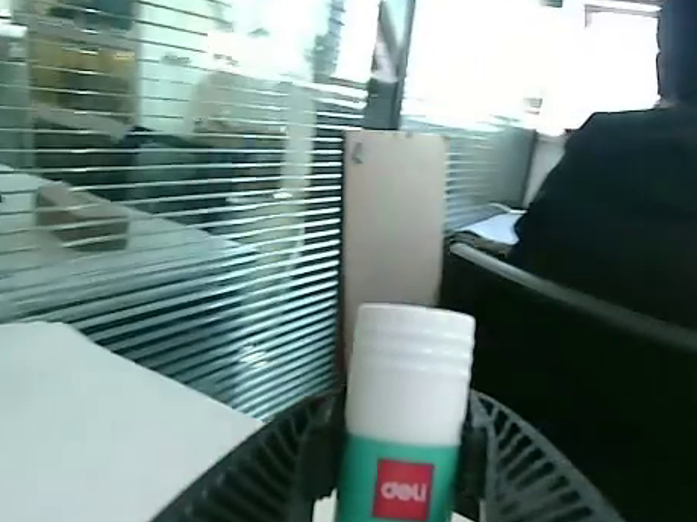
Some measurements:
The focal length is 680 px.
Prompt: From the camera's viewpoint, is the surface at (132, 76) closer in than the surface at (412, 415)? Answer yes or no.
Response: No.

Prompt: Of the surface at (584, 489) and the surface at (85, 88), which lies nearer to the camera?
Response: The surface at (584, 489).

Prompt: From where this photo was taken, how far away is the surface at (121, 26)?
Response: 915mm.

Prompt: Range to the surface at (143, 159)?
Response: 992mm.

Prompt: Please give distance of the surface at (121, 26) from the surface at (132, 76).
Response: 63mm.

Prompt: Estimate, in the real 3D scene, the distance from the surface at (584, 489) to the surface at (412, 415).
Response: 33mm.

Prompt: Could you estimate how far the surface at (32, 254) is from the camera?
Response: 880mm.

